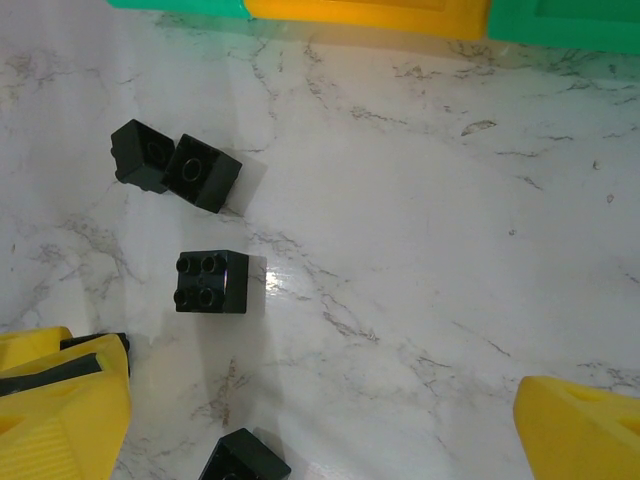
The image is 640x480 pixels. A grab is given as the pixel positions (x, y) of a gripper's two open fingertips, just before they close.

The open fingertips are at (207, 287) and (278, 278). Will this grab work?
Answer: No

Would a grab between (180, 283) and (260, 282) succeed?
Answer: Yes

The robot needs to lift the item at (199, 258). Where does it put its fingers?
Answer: [[171, 328], [269, 234]]

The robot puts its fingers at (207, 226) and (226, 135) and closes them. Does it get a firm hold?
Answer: Yes

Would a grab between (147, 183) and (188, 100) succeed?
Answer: No

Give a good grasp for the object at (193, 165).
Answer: [[178, 237], [247, 121]]

